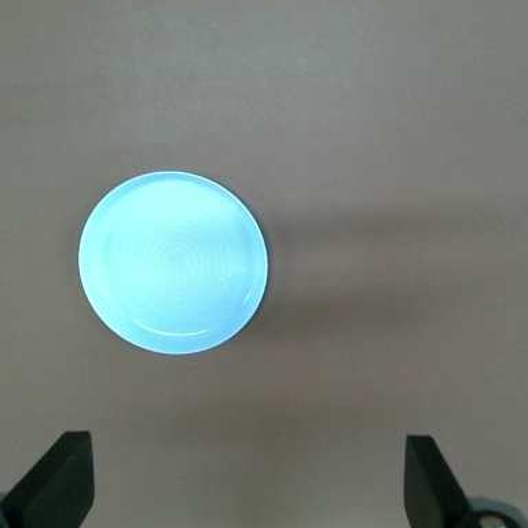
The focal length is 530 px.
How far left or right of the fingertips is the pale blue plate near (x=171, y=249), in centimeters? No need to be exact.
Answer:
Left by 10 centimeters
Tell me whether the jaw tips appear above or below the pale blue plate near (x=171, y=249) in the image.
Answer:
Below
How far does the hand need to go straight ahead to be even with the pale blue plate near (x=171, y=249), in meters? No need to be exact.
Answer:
0.38 meters
